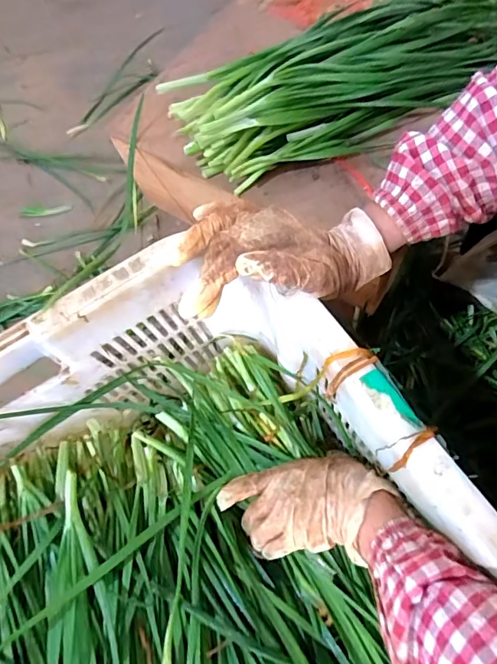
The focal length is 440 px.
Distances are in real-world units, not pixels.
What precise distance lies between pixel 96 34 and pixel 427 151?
0.98m

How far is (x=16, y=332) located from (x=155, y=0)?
101.6 centimetres

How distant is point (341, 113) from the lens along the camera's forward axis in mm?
452

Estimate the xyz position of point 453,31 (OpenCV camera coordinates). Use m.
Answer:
(0.243, -0.355, 0.480)

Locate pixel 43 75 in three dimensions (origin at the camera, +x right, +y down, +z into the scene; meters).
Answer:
(-0.411, -0.531, 0.976)

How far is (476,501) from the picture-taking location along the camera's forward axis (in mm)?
252

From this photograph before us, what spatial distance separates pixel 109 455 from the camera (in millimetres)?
457

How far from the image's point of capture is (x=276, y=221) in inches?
12.66

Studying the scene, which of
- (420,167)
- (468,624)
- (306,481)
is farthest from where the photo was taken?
(306,481)

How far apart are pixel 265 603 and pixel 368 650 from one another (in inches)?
3.85

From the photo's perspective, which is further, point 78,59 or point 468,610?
point 78,59

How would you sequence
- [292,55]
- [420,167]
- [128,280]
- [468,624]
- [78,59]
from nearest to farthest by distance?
[468,624]
[420,167]
[128,280]
[292,55]
[78,59]

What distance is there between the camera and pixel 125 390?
47.8 cm

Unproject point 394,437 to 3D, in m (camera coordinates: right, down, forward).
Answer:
(0.096, 0.068, 0.275)

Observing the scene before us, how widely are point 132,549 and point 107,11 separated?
3.683 feet

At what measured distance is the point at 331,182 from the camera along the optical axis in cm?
45.9

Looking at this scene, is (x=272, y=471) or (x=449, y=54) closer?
(x=272, y=471)

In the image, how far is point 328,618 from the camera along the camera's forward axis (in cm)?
39.0

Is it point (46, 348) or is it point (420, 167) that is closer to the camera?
point (420, 167)

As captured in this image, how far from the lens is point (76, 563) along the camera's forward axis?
1.299 ft

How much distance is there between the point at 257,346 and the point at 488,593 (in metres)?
0.32

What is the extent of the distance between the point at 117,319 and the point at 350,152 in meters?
0.30

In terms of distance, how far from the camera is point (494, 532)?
0.24m
